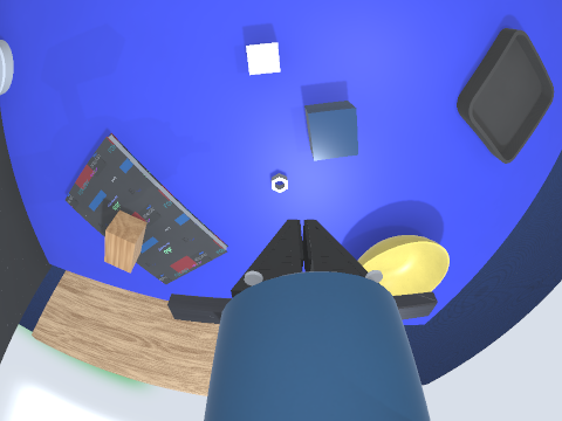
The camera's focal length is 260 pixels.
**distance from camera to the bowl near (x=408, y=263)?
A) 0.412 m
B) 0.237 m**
A) 0.412 m

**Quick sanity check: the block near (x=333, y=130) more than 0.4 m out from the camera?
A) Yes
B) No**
B) No

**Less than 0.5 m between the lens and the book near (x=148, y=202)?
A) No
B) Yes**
B) Yes

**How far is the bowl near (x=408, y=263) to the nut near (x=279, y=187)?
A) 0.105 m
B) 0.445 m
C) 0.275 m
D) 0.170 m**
C) 0.275 m

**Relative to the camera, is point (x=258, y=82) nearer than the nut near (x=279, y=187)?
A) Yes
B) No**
A) Yes

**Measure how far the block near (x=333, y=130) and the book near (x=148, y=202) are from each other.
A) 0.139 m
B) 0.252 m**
B) 0.252 m

